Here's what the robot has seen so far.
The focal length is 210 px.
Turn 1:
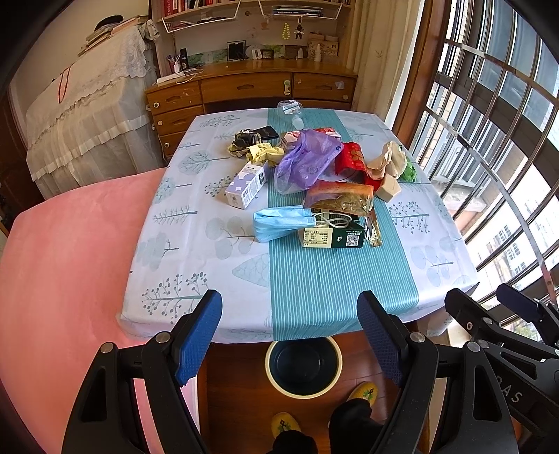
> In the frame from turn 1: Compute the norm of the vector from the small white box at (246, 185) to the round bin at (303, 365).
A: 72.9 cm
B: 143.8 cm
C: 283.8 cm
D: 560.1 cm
A
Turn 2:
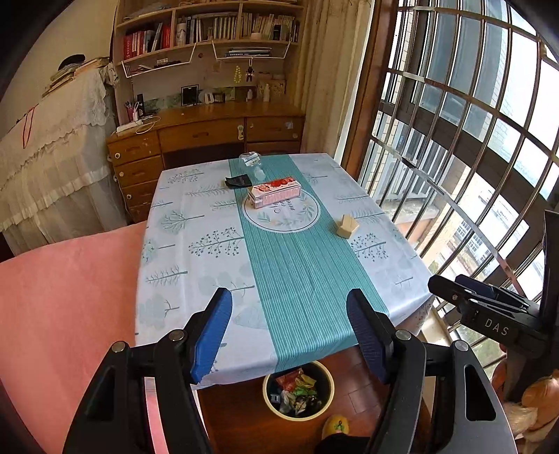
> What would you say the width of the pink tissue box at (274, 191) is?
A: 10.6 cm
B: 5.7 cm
B
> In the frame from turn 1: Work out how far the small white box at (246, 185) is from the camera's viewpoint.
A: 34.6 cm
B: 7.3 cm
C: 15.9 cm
A
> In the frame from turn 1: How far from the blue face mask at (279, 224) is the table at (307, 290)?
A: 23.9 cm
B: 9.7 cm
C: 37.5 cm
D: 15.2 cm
B
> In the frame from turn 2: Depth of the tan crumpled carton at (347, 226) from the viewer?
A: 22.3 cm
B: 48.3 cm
B
